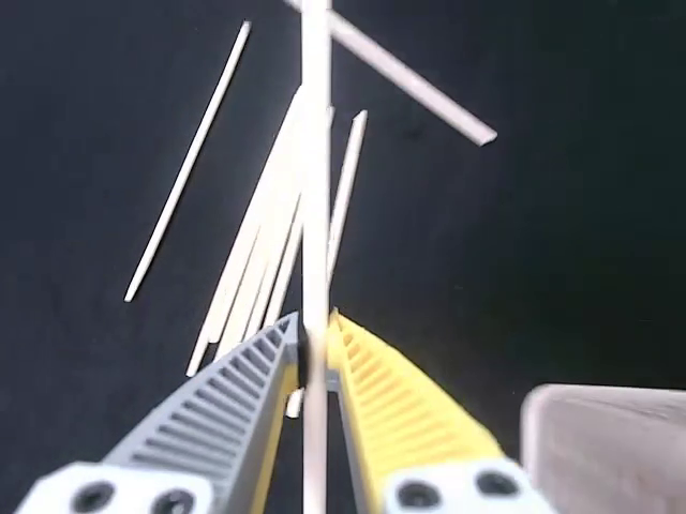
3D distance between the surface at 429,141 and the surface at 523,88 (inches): 2.8
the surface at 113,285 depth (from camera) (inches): 12.4
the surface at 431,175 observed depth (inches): 12.5
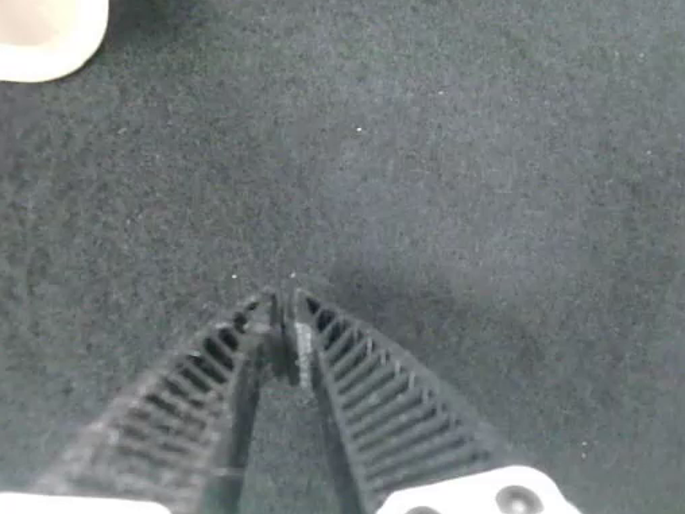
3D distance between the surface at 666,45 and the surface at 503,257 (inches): 3.3
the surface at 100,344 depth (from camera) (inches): 5.9
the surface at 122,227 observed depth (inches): 6.0
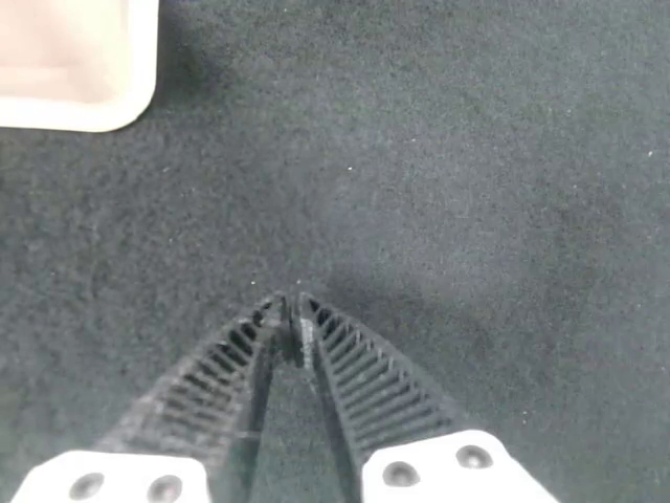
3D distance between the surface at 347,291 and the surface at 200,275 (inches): 1.9
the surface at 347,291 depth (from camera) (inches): 6.3
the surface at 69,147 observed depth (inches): 6.1
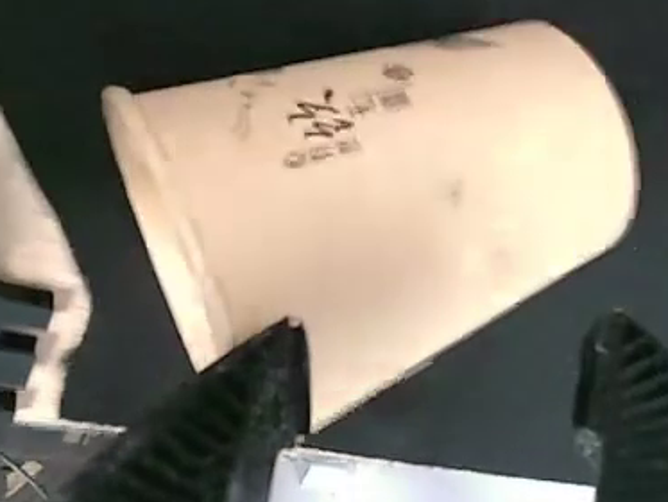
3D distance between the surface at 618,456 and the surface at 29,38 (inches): 5.3
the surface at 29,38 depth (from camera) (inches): 6.5
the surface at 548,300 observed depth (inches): 9.8
